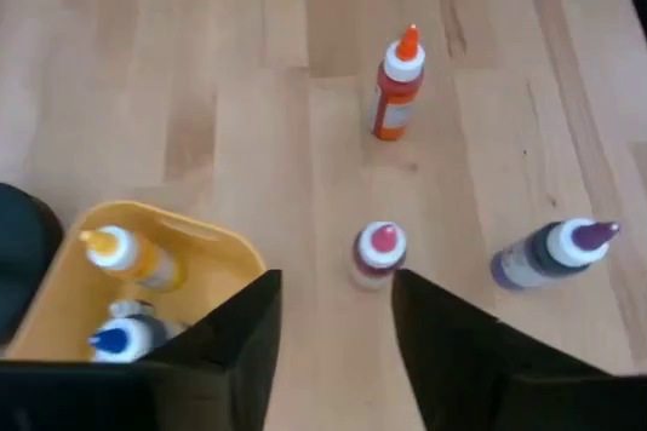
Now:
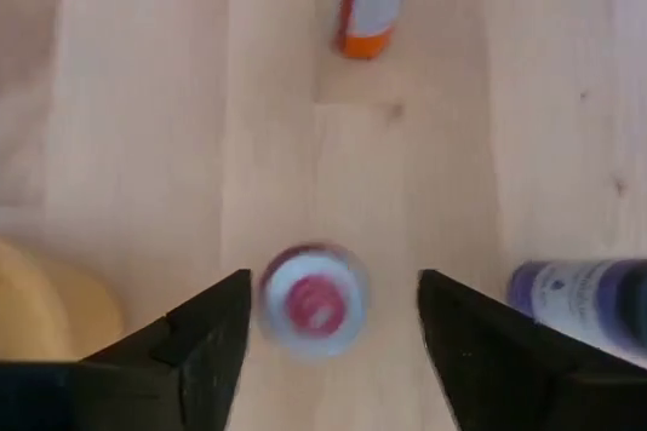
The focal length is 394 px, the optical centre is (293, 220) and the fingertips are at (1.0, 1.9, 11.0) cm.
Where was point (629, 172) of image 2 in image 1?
[557, 194]
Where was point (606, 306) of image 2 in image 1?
[531, 257]
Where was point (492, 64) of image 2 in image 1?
[468, 138]
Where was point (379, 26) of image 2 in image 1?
[401, 121]
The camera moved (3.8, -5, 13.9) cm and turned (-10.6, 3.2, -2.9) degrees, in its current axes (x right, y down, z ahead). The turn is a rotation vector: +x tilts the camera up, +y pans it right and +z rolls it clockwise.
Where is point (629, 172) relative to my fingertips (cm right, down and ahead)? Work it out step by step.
In image 1: (557, 194)
Lens distortion: small
Corrected for the turn = (557, 194) rotated by (10.6, -3.2, 2.9) degrees = (535, 134)
Disparity in x = 535 - 629 = -94 px
Pixels from centre = 535 - 293 = 242 px
Depth = (focal length * move right - pixels from centre * move ahead) / disparity = (394 * 3.8 - 242 * 13.9) / (-94) = (1497.2 - 3363.8) / (-94) = -1866.6 / (-94) = 19.9 cm
Right of the camera ≈ 17.2 cm
Down from the camera ≈ -2.5 cm
Offset = (right, down, depth) - fingertips = (17.2, -2.5, 19.9) - (1.0, 1.9, 11.0) = (16.2, -4.4, 8.9) cm
Would the fingertips close on that exact spot? no
